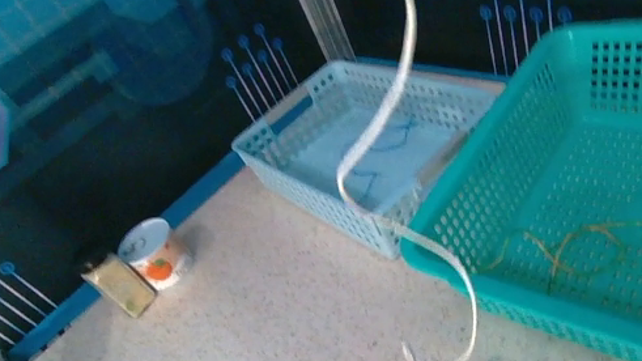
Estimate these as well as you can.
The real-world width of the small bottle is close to four centimetres.
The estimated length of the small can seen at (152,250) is nine centimetres.
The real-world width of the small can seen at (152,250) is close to six centimetres.
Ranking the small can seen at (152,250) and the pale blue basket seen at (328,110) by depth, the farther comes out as the pale blue basket.
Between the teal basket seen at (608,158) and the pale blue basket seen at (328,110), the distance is thirty-nine centimetres.
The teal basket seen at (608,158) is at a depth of fifty-four centimetres.
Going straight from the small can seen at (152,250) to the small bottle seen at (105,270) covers six centimetres.
